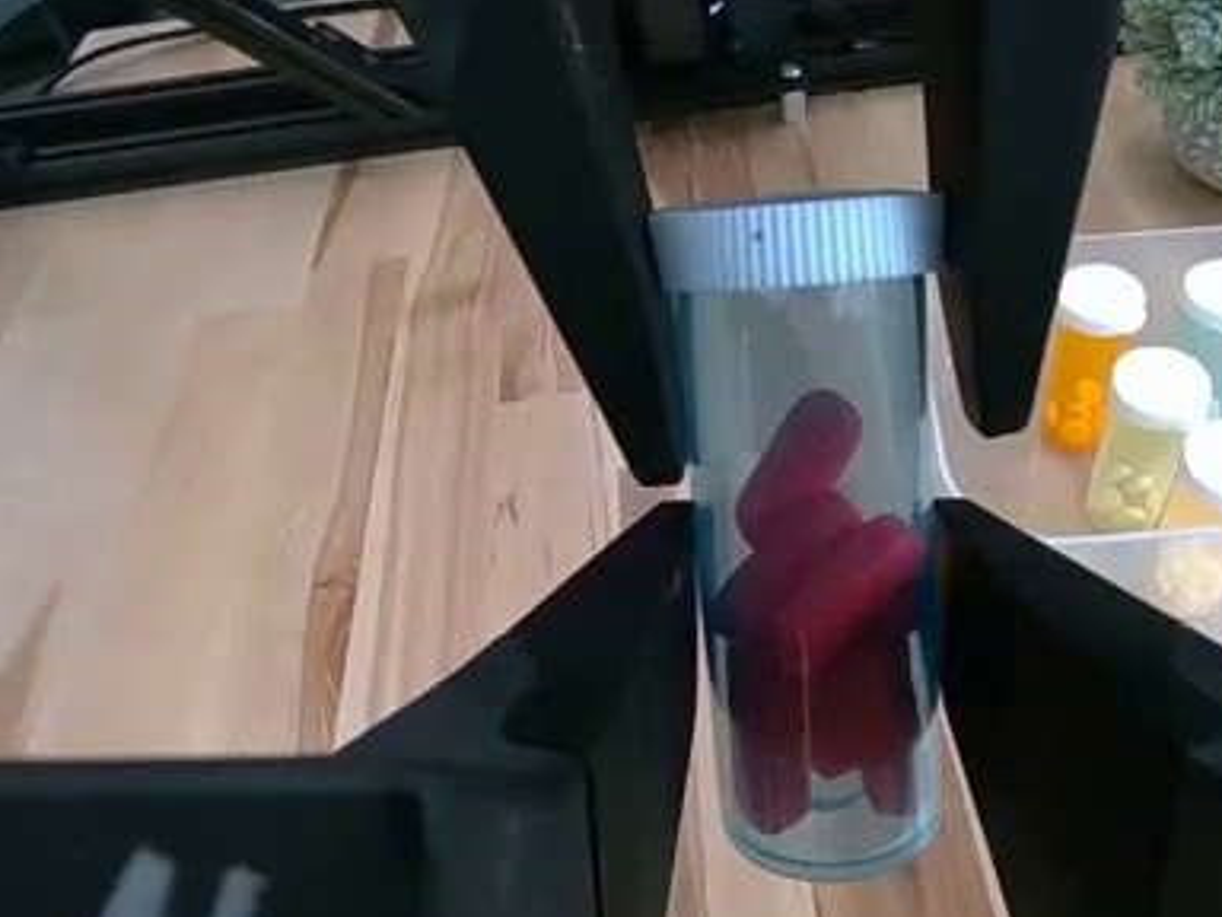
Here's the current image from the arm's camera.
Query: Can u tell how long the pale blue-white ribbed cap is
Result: about 2.4 cm
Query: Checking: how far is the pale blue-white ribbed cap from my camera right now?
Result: about 8.3 cm
